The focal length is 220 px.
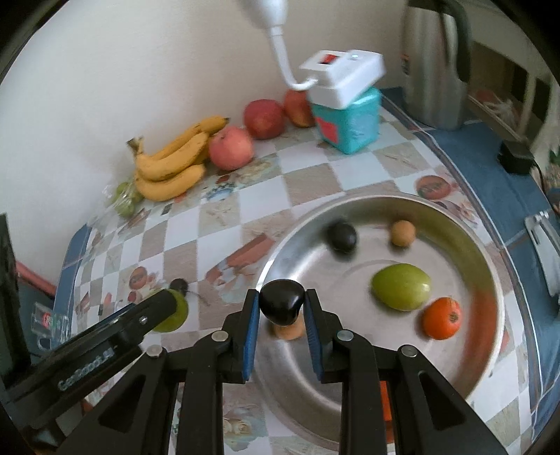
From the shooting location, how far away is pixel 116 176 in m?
0.429

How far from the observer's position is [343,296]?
7.50 inches

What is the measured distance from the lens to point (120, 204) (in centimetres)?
34.8

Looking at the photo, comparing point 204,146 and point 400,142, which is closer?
point 400,142

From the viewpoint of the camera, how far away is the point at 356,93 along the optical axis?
0.191 m

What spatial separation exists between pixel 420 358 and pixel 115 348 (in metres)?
0.122

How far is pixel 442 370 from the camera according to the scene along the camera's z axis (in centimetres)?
12.2

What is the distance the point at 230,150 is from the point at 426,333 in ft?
1.077

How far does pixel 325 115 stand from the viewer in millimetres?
240

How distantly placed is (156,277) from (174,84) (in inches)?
14.18

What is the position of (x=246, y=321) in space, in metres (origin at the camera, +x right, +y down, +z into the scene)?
(-0.014, 0.035, 0.086)

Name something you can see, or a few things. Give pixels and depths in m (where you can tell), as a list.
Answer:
- green fruit (401, 286): 0.147 m
- dark fruit (342, 237): 0.196 m
- steel tray (490, 280)
- steel kettle (434, 63)
- small brown fruit (403, 233): 0.179 m
- dark cherry (280, 305): 0.105 m

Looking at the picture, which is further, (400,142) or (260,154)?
(260,154)

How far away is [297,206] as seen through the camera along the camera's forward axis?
0.837 ft

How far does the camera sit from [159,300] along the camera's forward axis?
0.123m

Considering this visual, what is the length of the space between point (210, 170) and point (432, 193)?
0.352m

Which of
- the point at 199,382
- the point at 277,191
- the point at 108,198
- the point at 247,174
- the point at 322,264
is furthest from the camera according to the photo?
the point at 108,198

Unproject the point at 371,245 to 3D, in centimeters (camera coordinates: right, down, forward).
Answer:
(9.4, 0.5, 20.4)
